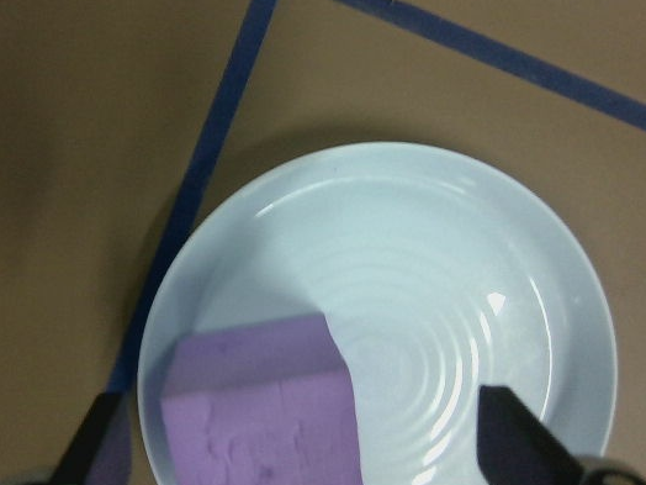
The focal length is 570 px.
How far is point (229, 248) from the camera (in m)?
0.235
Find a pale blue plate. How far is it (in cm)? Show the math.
Position in the image: (502, 222)
Endpoints: (149, 318), (610, 318)
Apparent size = 610 - 149 = 461 px
Actual size: about 19.0 cm
Depth = focal length * actual size / apparent size = 570 * 19.0 / 461 = 23.5 cm
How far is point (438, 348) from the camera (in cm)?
24.4
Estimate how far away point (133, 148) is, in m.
0.236
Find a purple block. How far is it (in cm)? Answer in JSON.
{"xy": [260, 406], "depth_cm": 18.3}
